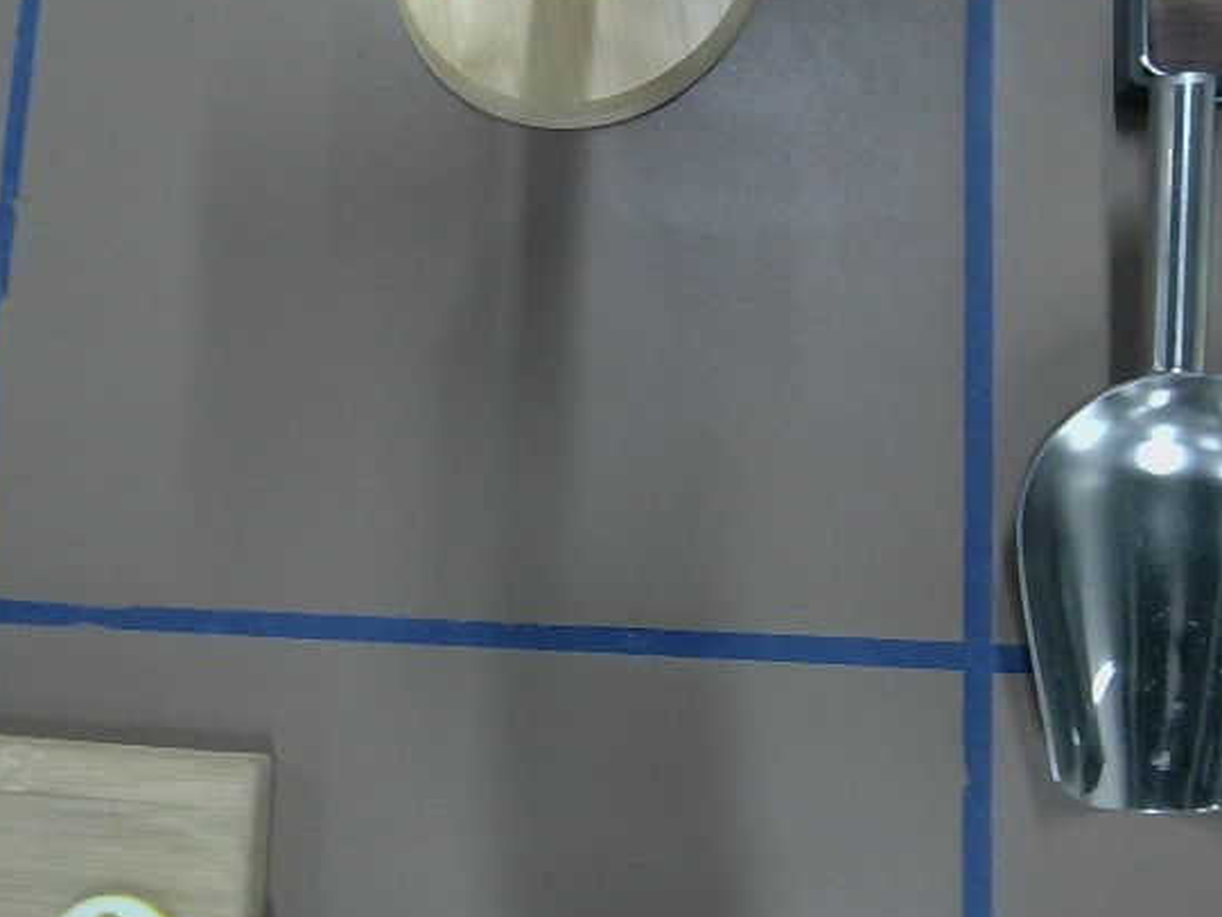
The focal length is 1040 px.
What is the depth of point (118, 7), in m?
0.45
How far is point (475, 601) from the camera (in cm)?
39.6
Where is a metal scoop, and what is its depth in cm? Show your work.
Location: (1166, 626)
Edge pixels: (1164, 71), (1164, 811)
Size in the image = 811 - 71 = 740 px
True size ≈ 23.5 cm
Distance = focal length · true size / size in the image = 1040 · 23.5 / 740 = 33.0 cm
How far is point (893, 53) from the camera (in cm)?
39.6
